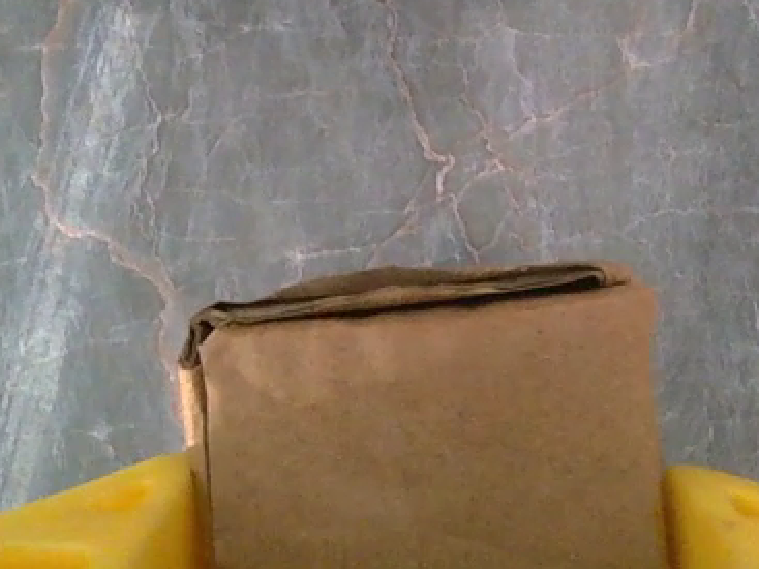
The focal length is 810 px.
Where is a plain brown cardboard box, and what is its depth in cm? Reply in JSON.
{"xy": [431, 441], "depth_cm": 8.5}
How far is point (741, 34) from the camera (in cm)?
25.2
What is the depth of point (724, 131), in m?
0.249
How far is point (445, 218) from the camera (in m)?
0.248
